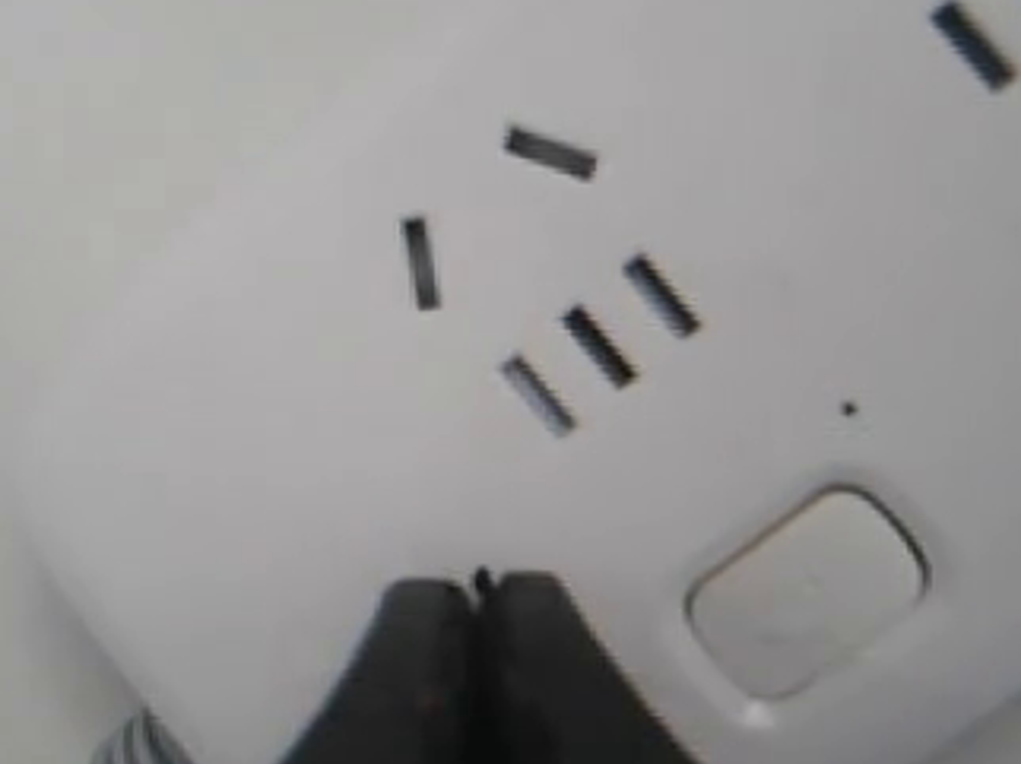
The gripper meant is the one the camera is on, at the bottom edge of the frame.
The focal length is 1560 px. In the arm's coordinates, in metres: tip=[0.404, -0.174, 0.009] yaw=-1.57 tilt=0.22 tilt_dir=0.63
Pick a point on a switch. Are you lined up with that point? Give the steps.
Switch: at (832, 578)
Going straight down, the gripper lands at: (521, 624)
Error right in the image ≈ 0.025 m
Error up in the image ≈ 0.015 m
Image right, in the arm's axes = (cos(yaw), sin(yaw)) = (cos(-1.57), sin(-1.57)) = (0.001, -1.000)
Image up, in the arm's axes = (-sin(yaw), cos(yaw)) = (1.000, 0.001)
Move = error right × image right + error up × image up = 0.025 × (0.001, -1.000) + 0.015 × (1.000, 0.001) = (0.015, -0.025) m
Goal = tip + move = (0.404, -0.174) + (0.015, -0.025) = (0.419, -0.199) m
Distance to move = √(0.015² + (-0.025)²) = 0.029 m
Lined up (within 0.02 m)? 0.029 ≥ 0.02, so no
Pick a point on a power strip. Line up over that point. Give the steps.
Power strip: at (959, 204)
Going straight down, the gripper lands at: (521, 624)
Error right in the image ≈ 0.033 m
Error up in the image ≈ 0.043 m
Image right, in the arm's axes = (cos(yaw), sin(yaw)) = (cos(-1.57), sin(-1.57)) = (0.001, -1.000)
Image up, in the arm's axes = (-sin(yaw), cos(yaw)) = (1.000, 0.001)
Move = error right × image right + error up × image up = 0.033 × (0.001, -1.000) + 0.043 × (1.000, 0.001) = (0.043, -0.033) m
Goal = tip + move = (0.404, -0.174) + (0.043, -0.033) = (0.447, -0.207) m
Distance to move = √(0.043² + (-0.033)²) = 0.054 m
Already lined up (within 0.02 m)? 0.054 ≥ 0.02, so no
